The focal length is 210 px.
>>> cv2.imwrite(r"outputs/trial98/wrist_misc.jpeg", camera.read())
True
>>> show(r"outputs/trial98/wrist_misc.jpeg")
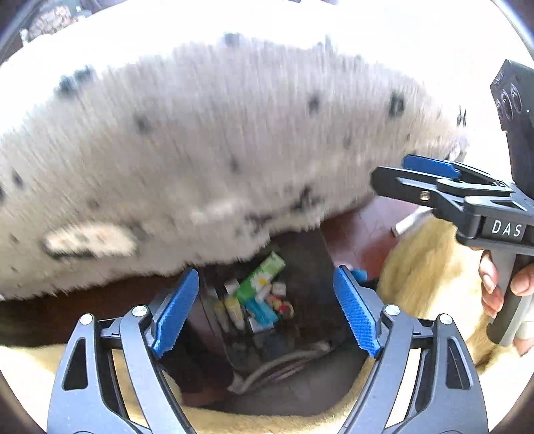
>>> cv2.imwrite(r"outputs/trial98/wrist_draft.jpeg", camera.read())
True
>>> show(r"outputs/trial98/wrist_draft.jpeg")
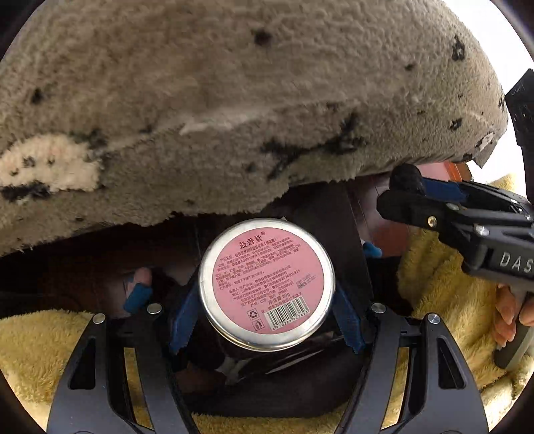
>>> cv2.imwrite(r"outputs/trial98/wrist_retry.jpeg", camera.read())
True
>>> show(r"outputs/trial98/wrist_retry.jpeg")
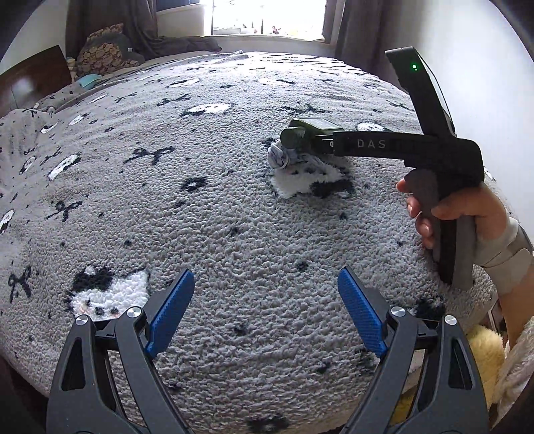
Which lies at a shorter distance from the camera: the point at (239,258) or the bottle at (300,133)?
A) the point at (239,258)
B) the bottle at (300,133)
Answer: A
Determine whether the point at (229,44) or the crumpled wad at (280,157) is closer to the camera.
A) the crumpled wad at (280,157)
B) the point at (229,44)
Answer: A
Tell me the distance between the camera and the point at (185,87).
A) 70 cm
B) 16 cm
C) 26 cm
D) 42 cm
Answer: D
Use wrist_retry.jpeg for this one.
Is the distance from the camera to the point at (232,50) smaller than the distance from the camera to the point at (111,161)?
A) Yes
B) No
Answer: B
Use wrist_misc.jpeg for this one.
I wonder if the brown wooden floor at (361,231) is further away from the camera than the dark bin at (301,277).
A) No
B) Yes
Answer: B
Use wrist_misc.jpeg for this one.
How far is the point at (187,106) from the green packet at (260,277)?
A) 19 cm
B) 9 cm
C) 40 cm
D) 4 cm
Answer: C
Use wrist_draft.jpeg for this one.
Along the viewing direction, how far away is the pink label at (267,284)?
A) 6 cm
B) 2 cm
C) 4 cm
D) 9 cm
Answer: D
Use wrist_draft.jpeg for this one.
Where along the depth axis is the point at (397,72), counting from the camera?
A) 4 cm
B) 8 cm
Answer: B
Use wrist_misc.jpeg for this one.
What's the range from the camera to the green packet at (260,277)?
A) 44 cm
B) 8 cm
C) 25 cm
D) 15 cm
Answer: A
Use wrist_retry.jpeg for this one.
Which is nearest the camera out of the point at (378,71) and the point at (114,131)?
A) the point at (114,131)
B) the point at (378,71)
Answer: A
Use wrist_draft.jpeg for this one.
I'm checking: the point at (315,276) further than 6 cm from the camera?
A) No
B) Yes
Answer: B
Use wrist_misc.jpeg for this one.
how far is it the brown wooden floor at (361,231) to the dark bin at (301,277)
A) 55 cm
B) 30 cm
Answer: B
